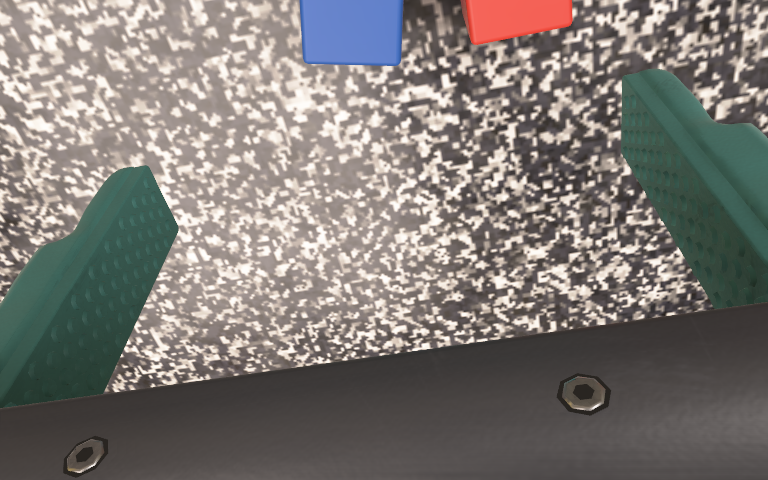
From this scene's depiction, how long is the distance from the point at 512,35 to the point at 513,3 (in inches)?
0.61

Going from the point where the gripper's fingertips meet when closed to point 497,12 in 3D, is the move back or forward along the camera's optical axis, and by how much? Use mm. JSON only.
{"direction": "forward", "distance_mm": 152}

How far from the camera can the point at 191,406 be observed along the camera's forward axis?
6.8 centimetres

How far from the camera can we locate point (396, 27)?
308mm

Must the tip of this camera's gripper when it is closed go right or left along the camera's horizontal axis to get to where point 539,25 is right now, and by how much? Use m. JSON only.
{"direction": "right", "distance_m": 0.076}

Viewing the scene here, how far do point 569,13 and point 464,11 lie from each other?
53mm

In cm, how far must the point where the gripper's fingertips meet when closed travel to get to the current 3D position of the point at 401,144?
25.4

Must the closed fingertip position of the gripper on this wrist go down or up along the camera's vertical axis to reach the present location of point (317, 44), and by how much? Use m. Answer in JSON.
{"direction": "up", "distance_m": 0.077}

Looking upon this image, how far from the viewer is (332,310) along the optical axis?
1.599ft

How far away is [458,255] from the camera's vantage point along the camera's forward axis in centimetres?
45.4

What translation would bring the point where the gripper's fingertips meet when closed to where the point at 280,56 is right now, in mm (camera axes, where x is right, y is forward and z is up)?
(-60, 217, 87)

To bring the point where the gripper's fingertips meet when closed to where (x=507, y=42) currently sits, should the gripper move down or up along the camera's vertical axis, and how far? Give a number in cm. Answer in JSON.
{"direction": "up", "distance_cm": 9.4}

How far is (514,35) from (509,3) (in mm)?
16

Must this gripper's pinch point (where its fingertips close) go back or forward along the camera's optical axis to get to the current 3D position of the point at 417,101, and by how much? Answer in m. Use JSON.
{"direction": "forward", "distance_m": 0.233}

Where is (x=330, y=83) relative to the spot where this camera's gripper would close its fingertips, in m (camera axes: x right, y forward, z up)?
(-0.032, 0.227, 0.074)

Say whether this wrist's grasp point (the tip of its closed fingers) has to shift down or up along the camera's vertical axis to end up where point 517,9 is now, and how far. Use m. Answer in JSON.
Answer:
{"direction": "up", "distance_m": 0.091}

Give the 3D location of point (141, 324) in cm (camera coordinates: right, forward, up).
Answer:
(-19.1, 49.8, -6.7)

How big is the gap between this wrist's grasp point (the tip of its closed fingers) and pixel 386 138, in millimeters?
252

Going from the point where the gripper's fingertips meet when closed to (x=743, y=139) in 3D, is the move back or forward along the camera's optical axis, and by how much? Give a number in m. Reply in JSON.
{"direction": "back", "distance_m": 0.044}

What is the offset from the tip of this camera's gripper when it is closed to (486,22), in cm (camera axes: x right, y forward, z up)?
(5.0, 15.5, 8.6)
